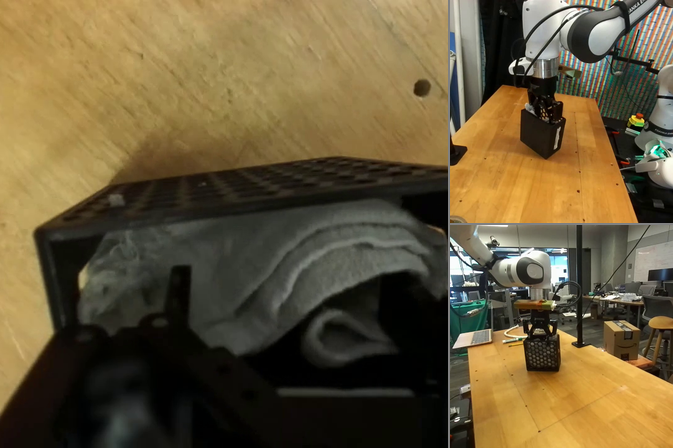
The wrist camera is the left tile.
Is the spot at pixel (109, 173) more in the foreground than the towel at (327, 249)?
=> No
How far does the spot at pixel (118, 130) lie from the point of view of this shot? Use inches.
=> About 10.0 inches
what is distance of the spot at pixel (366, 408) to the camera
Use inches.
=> About 3.6 inches
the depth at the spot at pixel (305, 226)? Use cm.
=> About 16.1 centimetres
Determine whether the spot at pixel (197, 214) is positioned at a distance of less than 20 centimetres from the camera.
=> Yes
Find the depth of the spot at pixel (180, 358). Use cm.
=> About 9.9 centimetres
